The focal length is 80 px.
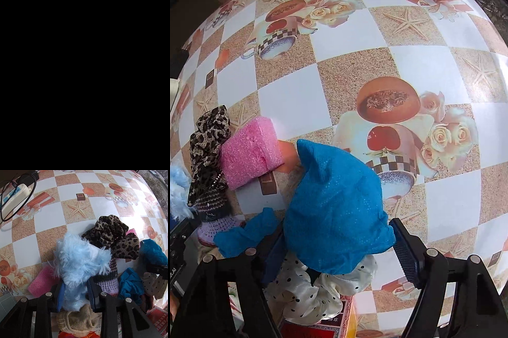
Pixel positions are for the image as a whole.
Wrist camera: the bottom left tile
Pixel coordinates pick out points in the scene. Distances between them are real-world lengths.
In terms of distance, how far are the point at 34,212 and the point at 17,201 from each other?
0.07m

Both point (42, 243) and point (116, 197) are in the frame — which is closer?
point (42, 243)

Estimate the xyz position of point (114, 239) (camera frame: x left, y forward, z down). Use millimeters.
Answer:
(-49, 128, -23)

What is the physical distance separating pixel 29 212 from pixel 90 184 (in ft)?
0.58

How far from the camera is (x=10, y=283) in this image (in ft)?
0.44

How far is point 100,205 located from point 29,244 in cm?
18.1

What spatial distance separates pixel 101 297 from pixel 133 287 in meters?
0.08

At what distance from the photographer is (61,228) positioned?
0.16 meters

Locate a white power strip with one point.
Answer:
(2,208)

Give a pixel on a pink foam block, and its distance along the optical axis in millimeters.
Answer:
(42, 284), 133 millimeters

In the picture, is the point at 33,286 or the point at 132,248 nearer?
the point at 132,248

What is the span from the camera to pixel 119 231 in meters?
0.12

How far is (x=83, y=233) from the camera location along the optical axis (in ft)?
0.54

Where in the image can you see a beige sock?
(76, 319)

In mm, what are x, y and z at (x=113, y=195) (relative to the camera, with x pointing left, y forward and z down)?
(-85, 183, -161)

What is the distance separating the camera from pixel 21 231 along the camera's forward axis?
0.14 m

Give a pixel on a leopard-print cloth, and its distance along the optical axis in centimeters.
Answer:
[112,232], 12.7 centimeters

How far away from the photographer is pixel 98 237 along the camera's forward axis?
0.440 feet

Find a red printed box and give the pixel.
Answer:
[163, 321]

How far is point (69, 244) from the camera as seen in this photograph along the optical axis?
10.1 centimetres

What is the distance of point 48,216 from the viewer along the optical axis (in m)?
0.16

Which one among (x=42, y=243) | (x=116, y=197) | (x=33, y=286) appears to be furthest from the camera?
(x=116, y=197)

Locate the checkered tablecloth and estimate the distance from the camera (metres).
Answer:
(45, 229), 0.154 metres
